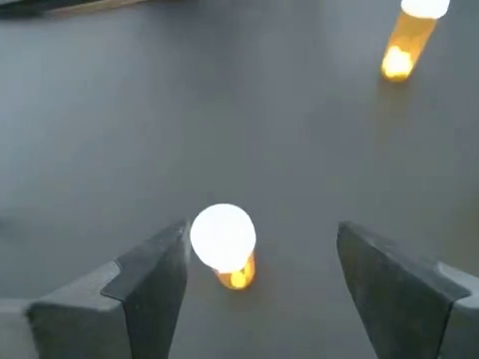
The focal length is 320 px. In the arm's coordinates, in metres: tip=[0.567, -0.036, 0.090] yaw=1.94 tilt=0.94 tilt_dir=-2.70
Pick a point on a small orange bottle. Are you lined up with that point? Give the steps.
Small orange bottle: at (225, 244)
Spot straight below the gripper: (266, 301)
Error right in the picture ≈ -0.015 m
Error up in the picture ≈ 0.007 m
Picture right, in the arm's axes = (cos(yaw), sin(yaw)) = (cos(1.94), sin(1.94)) = (-0.361, 0.933)
Picture up, in the arm's axes = (-sin(yaw), cos(yaw)) = (-0.933, -0.361)
Move = error right × picture right + error up × picture up = -0.015 × (-0.361, 0.933) + 0.007 × (-0.933, -0.361) = (-0.001, -0.017) m
New position = tip + move = (0.567, -0.036) + (-0.001, -0.017) = (0.566, -0.053) m
Length of the move = √((-0.001)² + (-0.017)²) = 0.017 m
Lined up (within 0.02 m)? 0.017 < 0.02, so yes
